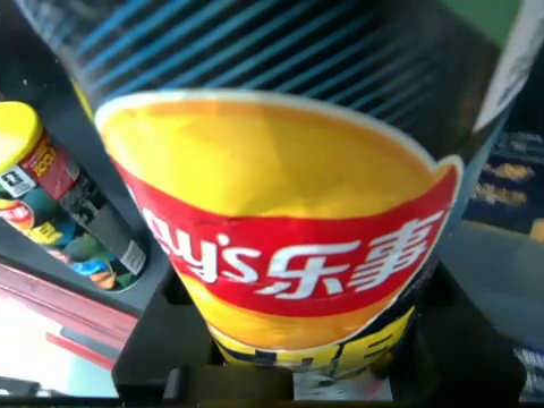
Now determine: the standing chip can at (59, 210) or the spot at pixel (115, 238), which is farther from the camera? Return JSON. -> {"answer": "spot at pixel (115, 238)"}
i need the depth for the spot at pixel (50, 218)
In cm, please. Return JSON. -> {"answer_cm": 28.9}
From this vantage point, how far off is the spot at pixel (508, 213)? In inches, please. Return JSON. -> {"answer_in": 14.3}
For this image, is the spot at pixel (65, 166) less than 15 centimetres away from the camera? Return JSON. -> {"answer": false}
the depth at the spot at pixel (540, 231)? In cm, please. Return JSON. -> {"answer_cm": 36.6}
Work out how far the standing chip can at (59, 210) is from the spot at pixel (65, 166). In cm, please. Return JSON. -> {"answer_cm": 3.6}
